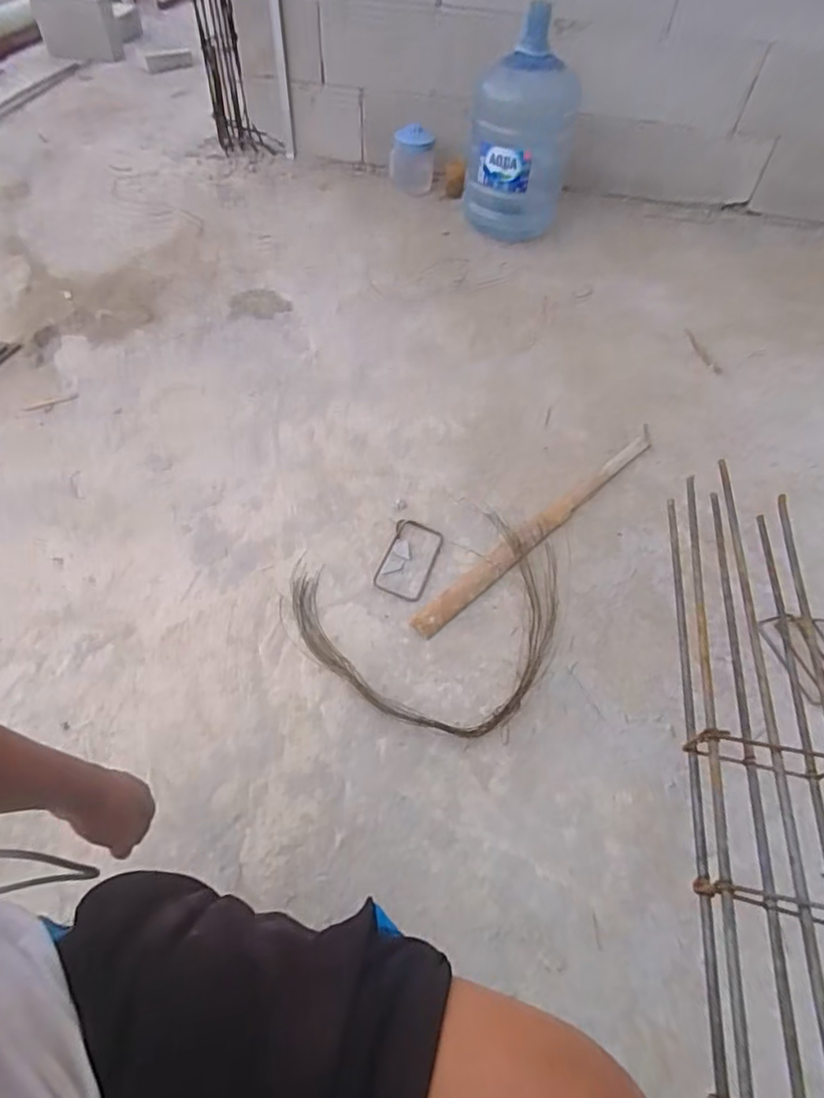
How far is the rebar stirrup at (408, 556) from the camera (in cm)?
103.0
